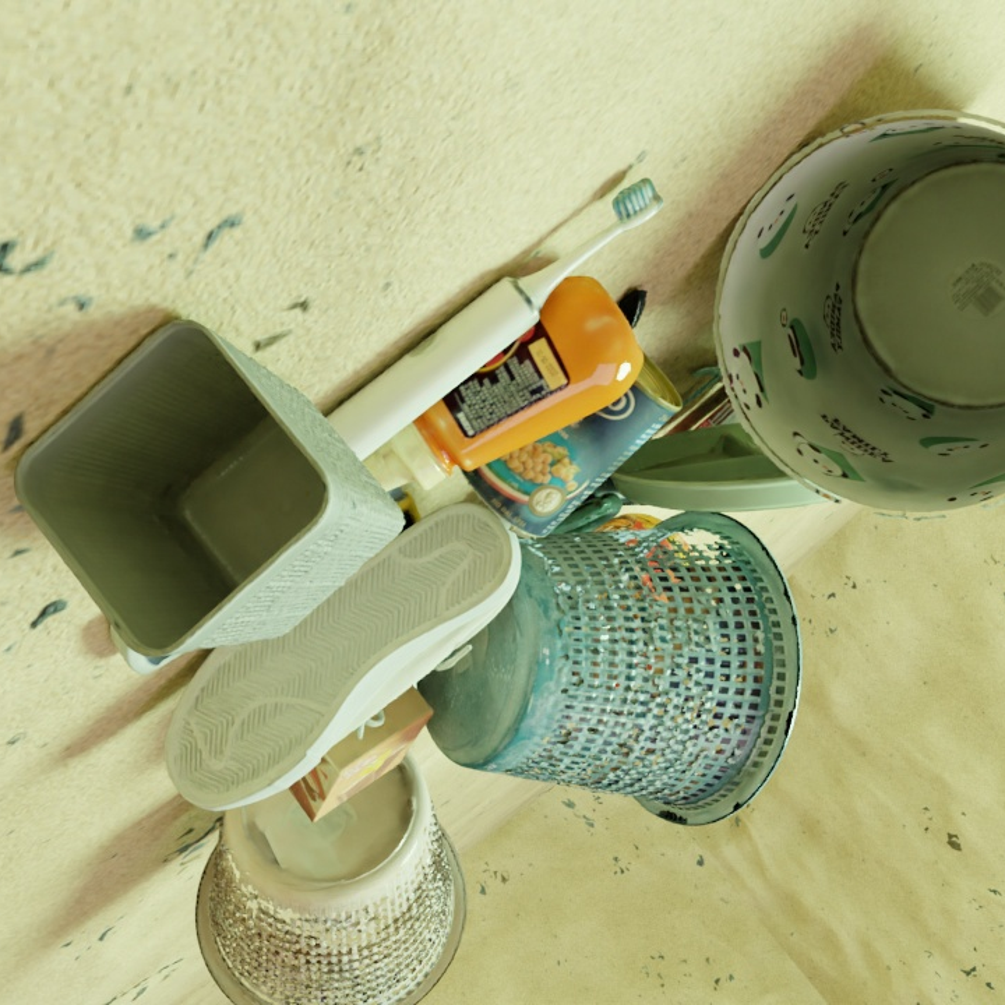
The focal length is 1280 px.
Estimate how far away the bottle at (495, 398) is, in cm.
63.1
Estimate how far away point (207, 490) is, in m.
0.440
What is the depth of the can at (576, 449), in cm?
71.3
